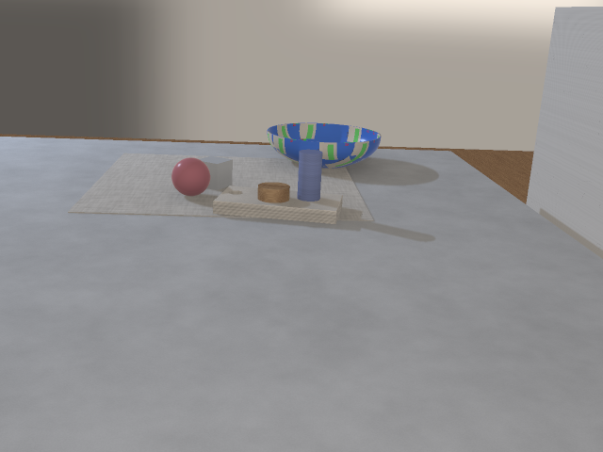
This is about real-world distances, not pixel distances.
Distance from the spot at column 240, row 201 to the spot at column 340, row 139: 364 mm
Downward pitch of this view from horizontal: 17 deg
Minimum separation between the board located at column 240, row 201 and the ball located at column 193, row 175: 22 mm
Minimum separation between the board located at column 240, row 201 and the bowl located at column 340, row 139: 148 mm
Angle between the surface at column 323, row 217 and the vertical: 0 deg
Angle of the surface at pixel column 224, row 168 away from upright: 1 deg
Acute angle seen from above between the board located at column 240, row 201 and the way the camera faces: 82 deg
